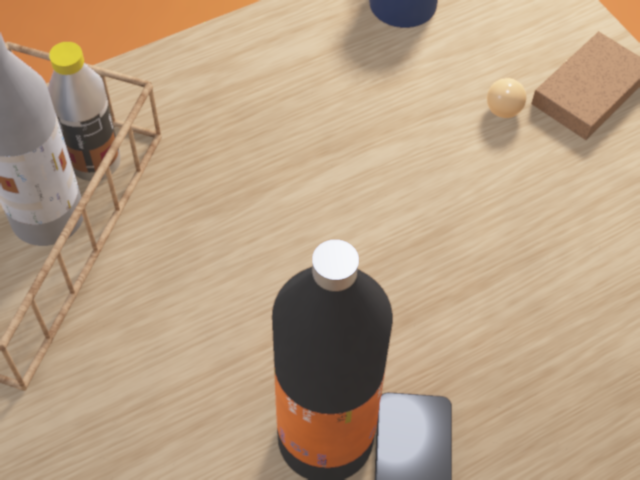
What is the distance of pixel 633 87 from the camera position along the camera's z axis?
1161mm

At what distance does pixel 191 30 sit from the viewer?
48.02 inches

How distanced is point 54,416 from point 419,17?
0.609m

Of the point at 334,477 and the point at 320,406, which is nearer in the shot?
the point at 320,406

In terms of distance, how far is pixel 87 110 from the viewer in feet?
3.316

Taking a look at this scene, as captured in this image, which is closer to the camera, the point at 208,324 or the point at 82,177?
the point at 208,324

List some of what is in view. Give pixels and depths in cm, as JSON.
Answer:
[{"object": "box", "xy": [589, 85], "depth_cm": 115.2}, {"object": "ball", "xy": [506, 98], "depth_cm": 112.4}]

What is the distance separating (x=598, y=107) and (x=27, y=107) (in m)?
0.602

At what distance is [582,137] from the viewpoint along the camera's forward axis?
44.97 inches

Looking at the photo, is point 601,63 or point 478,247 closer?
point 478,247

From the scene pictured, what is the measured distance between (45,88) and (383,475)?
454 millimetres

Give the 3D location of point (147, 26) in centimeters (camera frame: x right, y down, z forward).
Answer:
(-36.4, -45.0, 220.9)

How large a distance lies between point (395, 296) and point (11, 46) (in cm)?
47.1

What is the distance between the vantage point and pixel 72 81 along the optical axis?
0.989m

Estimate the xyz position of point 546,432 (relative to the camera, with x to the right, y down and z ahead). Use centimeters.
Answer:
(20.8, 17.7, 96.1)

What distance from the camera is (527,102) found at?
46.06 inches

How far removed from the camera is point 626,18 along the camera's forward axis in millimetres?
2244

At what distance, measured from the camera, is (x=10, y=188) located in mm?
975
